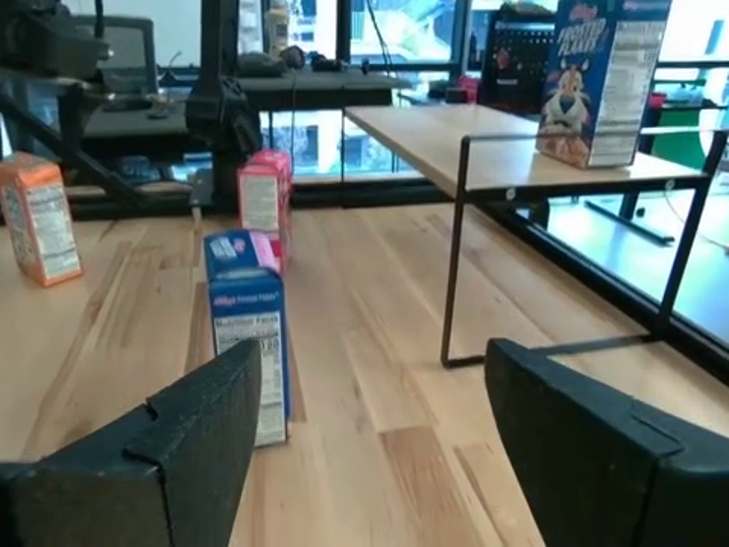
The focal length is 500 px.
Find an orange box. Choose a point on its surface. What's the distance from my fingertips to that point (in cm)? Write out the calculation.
Where the fingertips would meet: pixel (381, 357), depth ~ 10.9 cm
Orange box: pixel (28, 180), depth ~ 47.1 cm
Ahead = object depth - fingertip depth = 47.1 - 10.9 = 36.2 cm
Right of the fingertips ~ -30.5 cm
Down from the fingertips ~ -10.8 cm
Total distance = sqrt(ahead**2 + right**2 + down**2) = sqrt(36.2**2 + (-30.5)**2 + (-10.8)**2) = 48.6 cm
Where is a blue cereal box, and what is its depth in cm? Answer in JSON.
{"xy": [605, 50], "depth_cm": 34.3}
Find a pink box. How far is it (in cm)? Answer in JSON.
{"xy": [268, 169], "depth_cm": 47.6}
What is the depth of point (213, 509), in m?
0.08
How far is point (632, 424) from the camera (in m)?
0.07
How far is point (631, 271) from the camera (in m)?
2.58
